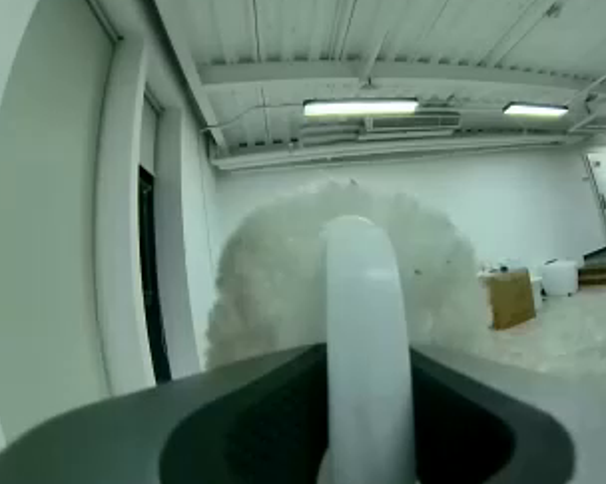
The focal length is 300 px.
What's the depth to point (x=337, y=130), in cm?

337.5 cm

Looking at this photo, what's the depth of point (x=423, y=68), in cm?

232.2 cm

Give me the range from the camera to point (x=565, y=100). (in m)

2.789 m

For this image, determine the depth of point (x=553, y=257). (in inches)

148.1 in

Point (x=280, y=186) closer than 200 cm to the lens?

no

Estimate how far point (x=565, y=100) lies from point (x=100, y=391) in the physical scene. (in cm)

523.1 cm

